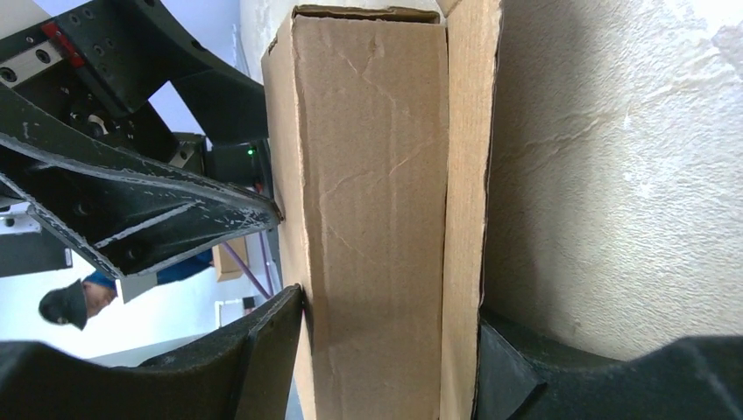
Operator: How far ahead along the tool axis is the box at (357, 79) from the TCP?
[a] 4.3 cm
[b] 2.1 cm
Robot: [b] 2.1 cm
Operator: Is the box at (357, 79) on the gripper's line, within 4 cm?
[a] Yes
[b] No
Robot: [b] No
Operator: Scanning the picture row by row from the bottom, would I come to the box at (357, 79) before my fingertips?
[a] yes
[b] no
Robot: [b] no
